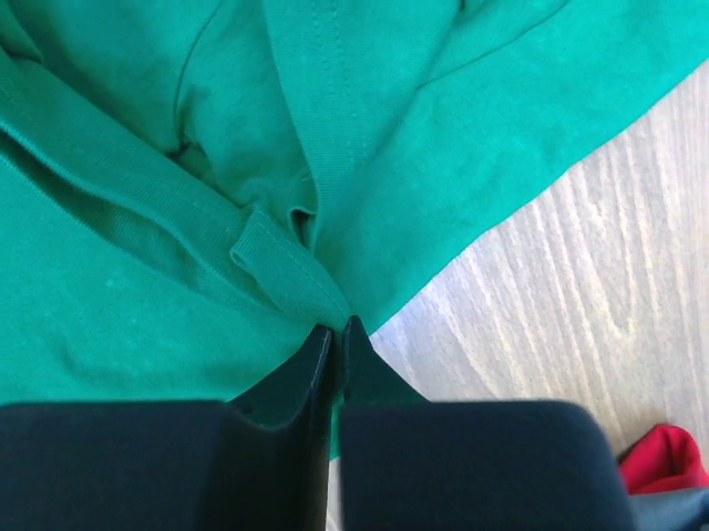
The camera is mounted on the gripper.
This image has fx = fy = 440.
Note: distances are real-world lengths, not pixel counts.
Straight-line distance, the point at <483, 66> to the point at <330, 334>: 116 mm.
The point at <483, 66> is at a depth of 163 mm.
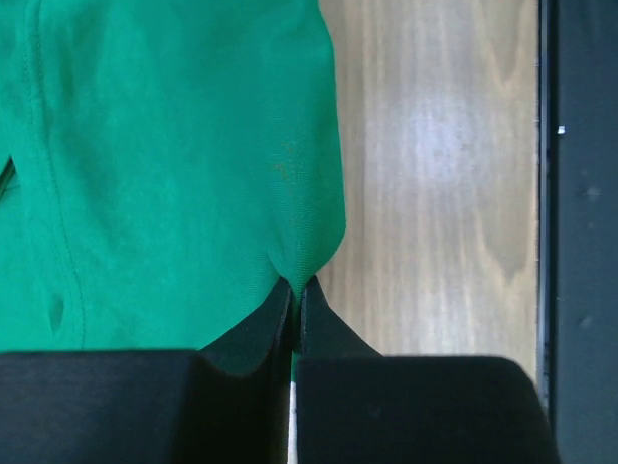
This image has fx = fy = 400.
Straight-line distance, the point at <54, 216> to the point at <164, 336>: 89 mm.
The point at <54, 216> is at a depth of 215 mm.
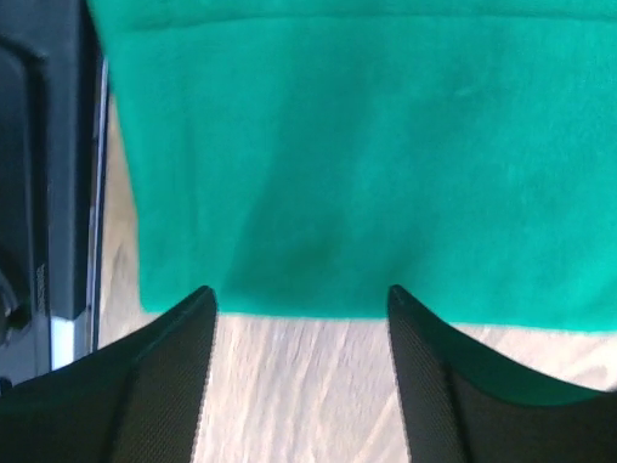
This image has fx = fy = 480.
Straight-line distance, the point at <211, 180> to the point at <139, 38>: 47 mm.
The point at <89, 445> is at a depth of 68 mm.
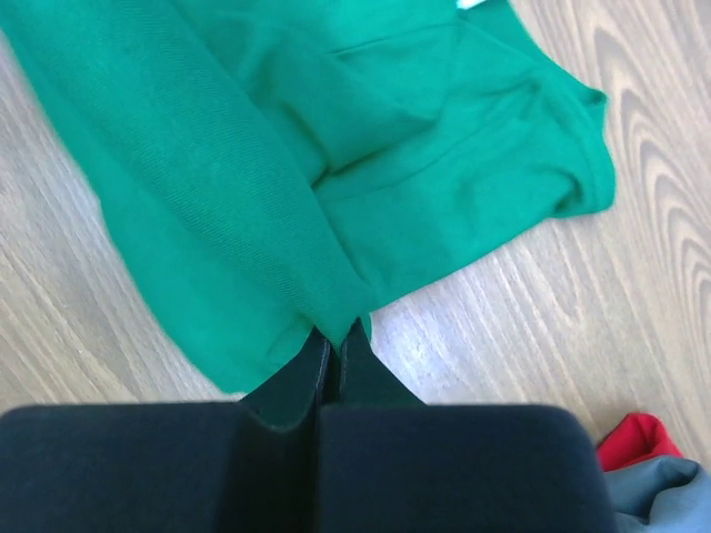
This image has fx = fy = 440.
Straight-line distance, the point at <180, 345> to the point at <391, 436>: 220 mm.
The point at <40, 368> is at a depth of 241 mm.
